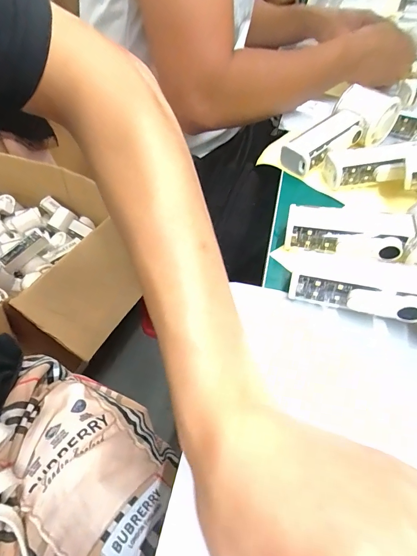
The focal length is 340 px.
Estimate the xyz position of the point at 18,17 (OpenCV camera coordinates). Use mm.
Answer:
(-101, -138, 178)

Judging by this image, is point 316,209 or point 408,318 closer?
point 408,318

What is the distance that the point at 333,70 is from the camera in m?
0.439

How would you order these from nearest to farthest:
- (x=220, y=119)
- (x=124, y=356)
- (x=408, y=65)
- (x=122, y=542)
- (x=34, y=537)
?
(x=122, y=542)
(x=34, y=537)
(x=220, y=119)
(x=408, y=65)
(x=124, y=356)

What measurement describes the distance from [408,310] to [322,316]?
0.195 feet

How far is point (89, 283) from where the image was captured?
69.2 centimetres

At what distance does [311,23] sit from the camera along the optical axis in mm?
597

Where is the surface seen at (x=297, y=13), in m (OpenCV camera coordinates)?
(0.156, -0.463, 0.588)

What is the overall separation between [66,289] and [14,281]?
173 millimetres

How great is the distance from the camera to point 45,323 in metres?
0.634

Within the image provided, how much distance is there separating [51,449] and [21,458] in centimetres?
2.6

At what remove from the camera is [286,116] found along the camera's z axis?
0.463 meters

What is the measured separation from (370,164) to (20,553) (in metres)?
0.465

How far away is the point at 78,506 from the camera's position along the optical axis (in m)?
0.257

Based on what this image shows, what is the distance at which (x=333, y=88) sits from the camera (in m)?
0.466

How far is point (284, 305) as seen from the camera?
272 mm

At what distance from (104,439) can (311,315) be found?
0.702 feet

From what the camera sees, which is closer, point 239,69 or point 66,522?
point 66,522

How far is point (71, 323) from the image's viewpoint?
65.5 centimetres

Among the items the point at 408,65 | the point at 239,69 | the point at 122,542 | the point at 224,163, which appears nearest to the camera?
the point at 122,542

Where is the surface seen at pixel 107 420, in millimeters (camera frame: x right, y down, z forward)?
(-96, 136, 319)

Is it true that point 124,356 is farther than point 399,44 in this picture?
Yes

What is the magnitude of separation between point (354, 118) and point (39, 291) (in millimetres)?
598
